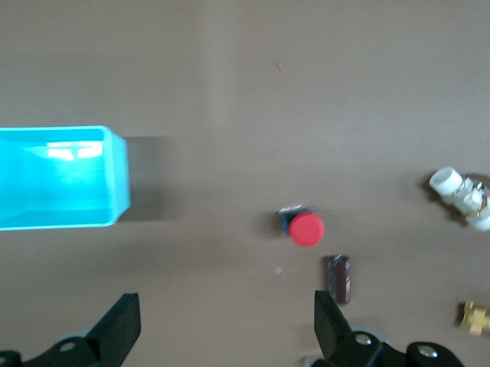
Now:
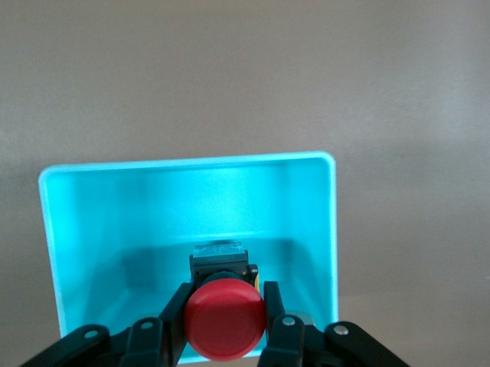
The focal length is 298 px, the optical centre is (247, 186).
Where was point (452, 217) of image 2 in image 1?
[226, 174]
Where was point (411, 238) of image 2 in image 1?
[200, 186]
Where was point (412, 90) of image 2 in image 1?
[196, 98]
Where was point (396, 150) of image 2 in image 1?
[187, 133]
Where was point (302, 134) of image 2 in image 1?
[131, 122]
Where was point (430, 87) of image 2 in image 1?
[207, 97]
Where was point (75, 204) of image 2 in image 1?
out of view
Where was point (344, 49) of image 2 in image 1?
[154, 75]
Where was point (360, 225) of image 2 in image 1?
[167, 176]
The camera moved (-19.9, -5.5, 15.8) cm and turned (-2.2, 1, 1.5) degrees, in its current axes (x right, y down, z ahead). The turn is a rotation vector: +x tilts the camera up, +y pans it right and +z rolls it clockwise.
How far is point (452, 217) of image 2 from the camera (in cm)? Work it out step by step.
Match in image 1: (226, 174)
Lens distortion: small
Without the rotation = (226, 174) rotated by (2.2, -1, -1.5) degrees = (220, 163)
Shift in x = 220 - 452 = -232 px
Pixels from centre = 220 - 247 = -27 px
Depth = (focal length · move right - pixels from centre · move ahead) / shift = (298 · (-19.9) - (-27) · 15.8) / (-232) = (-5930.2 - (-426.6)) / (-232) = -5503.6 / (-232) = 23.7 cm
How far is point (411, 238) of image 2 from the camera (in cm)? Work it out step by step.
Match in image 1: (200, 186)
Lens distortion: small
Without the rotation = (200, 186) rotated by (2.2, -1, -1.5) degrees = (194, 176)
Shift in x = 194 - 411 = -217 px
Pixels from centre = 194 - 247 = -53 px
Depth = (focal length · move right - pixels from centre · move ahead) / shift = (298 · (-19.9) - (-53) · 15.8) / (-217) = (-5930.2 - (-837.4)) / (-217) = -5092.8 / (-217) = 23.5 cm
